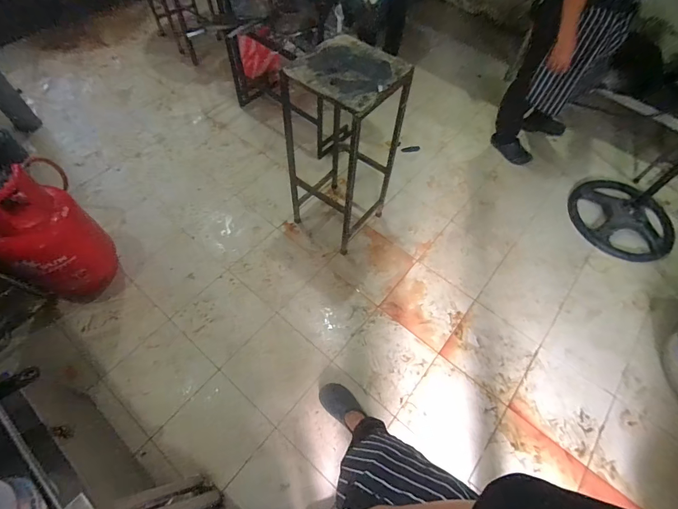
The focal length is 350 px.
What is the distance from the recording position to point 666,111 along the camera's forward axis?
1917mm

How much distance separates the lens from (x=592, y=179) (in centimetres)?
195.8

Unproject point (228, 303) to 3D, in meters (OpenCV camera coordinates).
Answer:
(-0.455, 0.202, 1.451)

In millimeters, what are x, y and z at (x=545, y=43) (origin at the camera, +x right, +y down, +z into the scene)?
(827, -843, 1404)

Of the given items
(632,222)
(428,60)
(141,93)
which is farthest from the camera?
(428,60)

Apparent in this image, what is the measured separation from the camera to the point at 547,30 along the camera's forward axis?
136.4cm

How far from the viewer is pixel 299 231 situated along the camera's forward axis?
1.63 meters

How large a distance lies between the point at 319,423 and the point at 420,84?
1.84 meters

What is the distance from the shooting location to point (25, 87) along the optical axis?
191.0 cm

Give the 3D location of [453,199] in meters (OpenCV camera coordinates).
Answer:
(0.570, -0.272, 1.752)

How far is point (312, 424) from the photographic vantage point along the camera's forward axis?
124.7 cm

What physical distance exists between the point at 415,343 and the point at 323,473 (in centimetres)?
56.7

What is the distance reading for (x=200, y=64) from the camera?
2.14m

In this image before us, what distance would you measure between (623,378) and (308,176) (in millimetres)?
1674

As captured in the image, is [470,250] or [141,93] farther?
[141,93]

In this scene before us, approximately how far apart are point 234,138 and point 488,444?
70.97 inches

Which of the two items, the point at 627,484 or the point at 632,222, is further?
the point at 632,222

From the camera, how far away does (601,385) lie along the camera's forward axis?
4.529 ft

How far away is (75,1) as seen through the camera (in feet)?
6.59

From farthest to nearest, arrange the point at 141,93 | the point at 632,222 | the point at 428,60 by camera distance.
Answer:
the point at 428,60 > the point at 141,93 > the point at 632,222

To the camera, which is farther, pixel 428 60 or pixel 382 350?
pixel 428 60

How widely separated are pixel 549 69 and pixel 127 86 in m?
2.15

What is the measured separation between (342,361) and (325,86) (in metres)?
0.96
